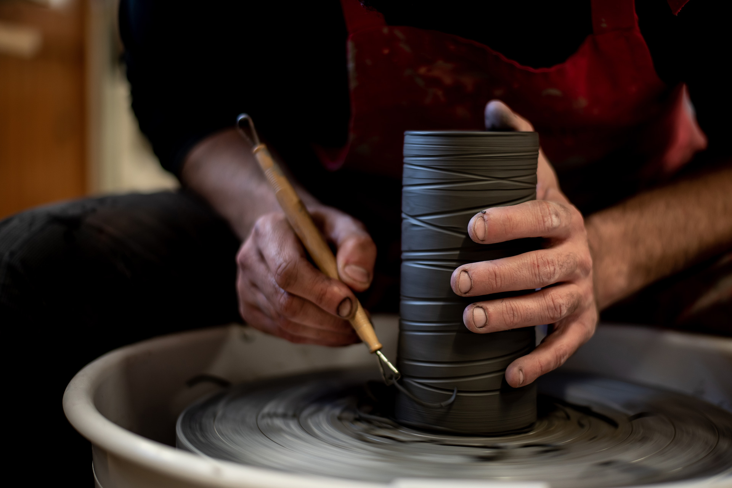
- Need depth of the gray clay cylinder from the camera. Report lengths in meters.
= 0.533
- What is the distance between the camera and the wooden handle tool (meters)?
= 0.585
- which is deeper the spot at (556, 295) or the spot at (540, 106)
= spot at (540, 106)
- Between the spot at (230, 353) and the spot at (504, 257), which is at greater depth?
= spot at (230, 353)
